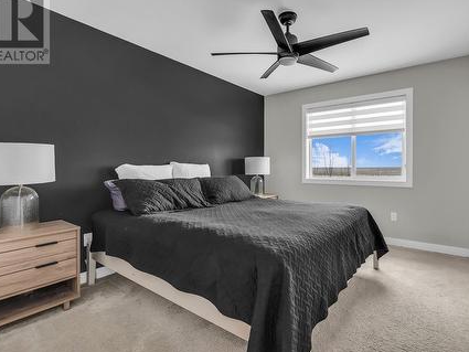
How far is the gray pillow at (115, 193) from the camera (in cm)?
252.3
